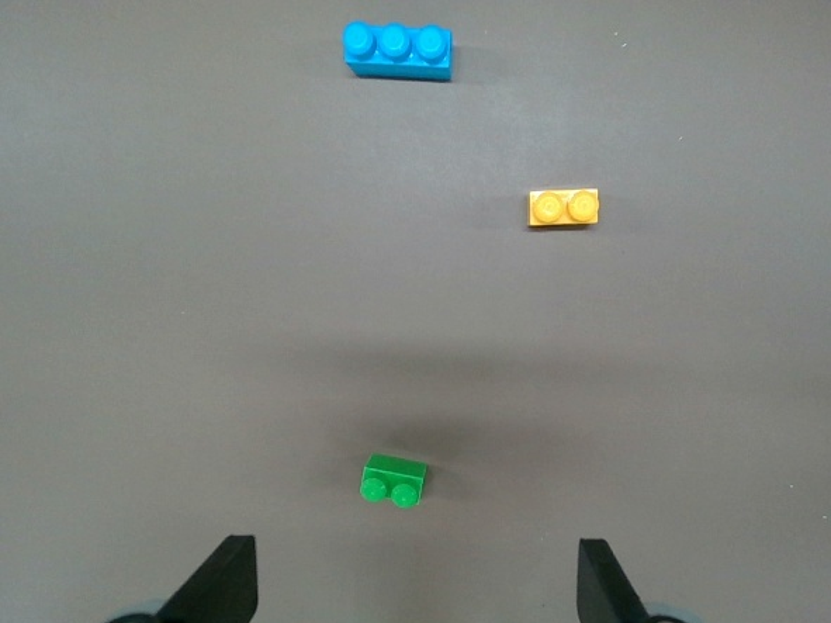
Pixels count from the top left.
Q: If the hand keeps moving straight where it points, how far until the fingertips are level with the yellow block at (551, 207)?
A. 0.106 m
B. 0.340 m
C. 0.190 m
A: B
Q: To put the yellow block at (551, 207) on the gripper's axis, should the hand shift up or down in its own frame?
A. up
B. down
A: A
